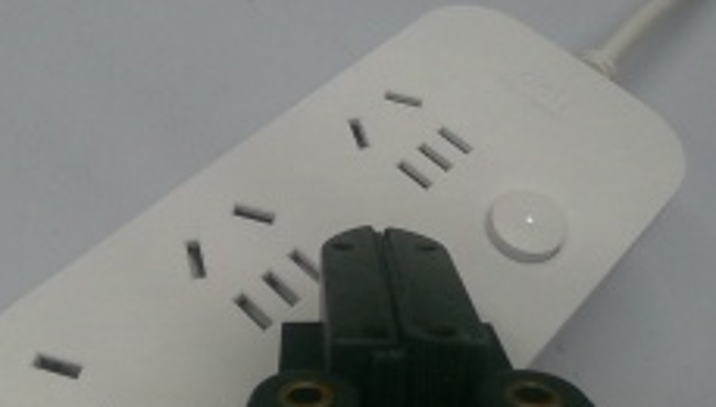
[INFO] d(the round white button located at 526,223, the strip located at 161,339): 0.069 m.
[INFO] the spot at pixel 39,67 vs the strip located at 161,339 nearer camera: The strip located at 161,339.
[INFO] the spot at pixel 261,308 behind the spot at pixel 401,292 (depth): 0.028 m.
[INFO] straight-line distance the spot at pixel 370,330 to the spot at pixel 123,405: 0.046 m.
